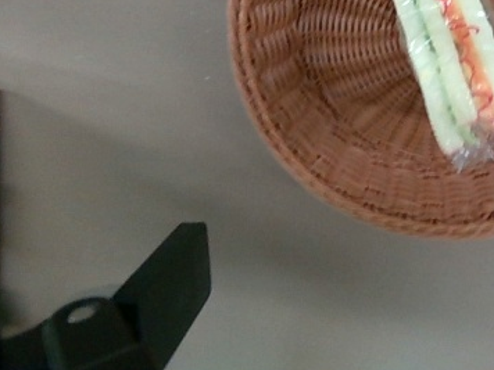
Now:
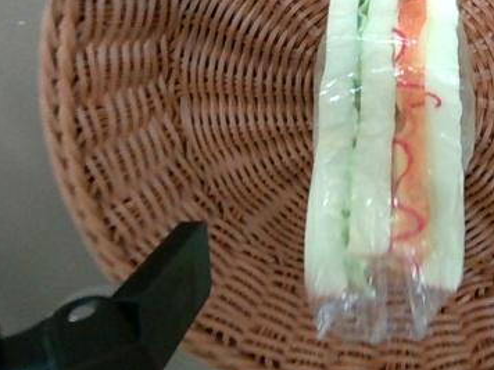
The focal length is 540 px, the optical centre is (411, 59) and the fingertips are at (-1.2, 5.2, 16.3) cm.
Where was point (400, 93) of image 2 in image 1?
[453, 33]
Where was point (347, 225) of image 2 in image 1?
[452, 113]
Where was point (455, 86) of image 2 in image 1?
[483, 17]
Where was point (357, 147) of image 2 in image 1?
[441, 71]
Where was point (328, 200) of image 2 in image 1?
[437, 104]
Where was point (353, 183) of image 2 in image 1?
[446, 91]
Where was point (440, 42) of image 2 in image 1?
out of view
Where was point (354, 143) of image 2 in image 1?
[439, 70]
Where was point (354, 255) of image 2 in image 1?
[461, 126]
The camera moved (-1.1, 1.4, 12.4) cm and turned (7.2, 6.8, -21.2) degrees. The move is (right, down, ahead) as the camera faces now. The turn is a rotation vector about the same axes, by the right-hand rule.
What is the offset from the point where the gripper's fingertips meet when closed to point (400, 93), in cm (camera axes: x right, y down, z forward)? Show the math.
Match in image 1: (453, 33)
Lens distortion: small, but there's too little parallax to triangulate reliably
Estimated depth ≈ 18.5 cm
Right of the camera = (x - centre x) · depth / focal length = (400 - 411) · 18.5 / 540 = -0.4 cm
Down from the camera = (y - centre y) · depth / focal length = (93 - 59) · 18.5 / 540 = 1.2 cm
From the fingertips = (right, down, depth) - fingertips = (-0.4, 1.2, 18.5) - (-1.2, 5.2, 16.3) = (0.8, -4.0, 2.2) cm
Between the fingers? no
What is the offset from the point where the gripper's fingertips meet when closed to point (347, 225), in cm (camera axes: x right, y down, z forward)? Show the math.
Match in image 1: (452, 113)
Lens distortion: small
With the camera's turn undone = (452, 113) rotated by (-7.2, -6.8, 21.2) degrees = (354, 181)
Shift in y = 181 - 225 = -44 px
Pixels from centre = 181 - 59 = 122 px
Depth = (focal length · move down - pixels from centre · move ahead) / shift = (540 · 1.4 - 122 · 12.4) / (-44) = (756 - 1512.8) / (-44) = -756.8 / (-44) = 17.2 cm
Right of the camera = (x - centre x) · depth / focal length = (347 - 411) · 17.2 / 540 = -2.0 cm
Down from the camera = (y - centre y) · depth / focal length = (225 - 59) · 17.2 / 540 = 5.3 cm
From the fingertips = (right, down, depth) - fingertips = (-2.0, 5.3, 17.2) - (-1.2, 5.2, 16.3) = (-0.8, 0.1, 0.9) cm
Between the fingers? maybe
